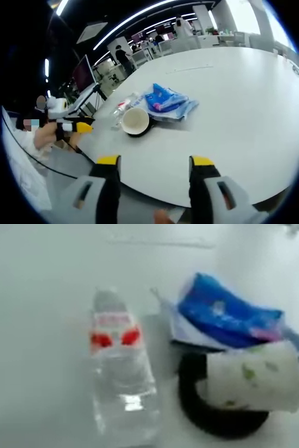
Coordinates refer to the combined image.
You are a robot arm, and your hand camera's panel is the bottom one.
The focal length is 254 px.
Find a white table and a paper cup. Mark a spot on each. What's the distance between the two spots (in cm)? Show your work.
White table: pixel (15, 286), depth ≈ 32.0 cm
Paper cup: pixel (255, 378), depth ≈ 20.3 cm
Difference in the image plane ≈ 31.7 cm
Depth difference = 32.0 - 20.3 = 11.7 cm
Straight-line distance = √(difference in the image plane² + depth difference²) = √(31.7² + 11.7²) = 33.8 cm
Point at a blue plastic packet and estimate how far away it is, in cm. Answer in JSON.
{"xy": [229, 312], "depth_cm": 32.4}
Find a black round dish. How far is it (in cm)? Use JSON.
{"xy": [213, 415], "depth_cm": 23.5}
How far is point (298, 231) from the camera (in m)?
1.388
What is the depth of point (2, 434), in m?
0.179
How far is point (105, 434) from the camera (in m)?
0.201
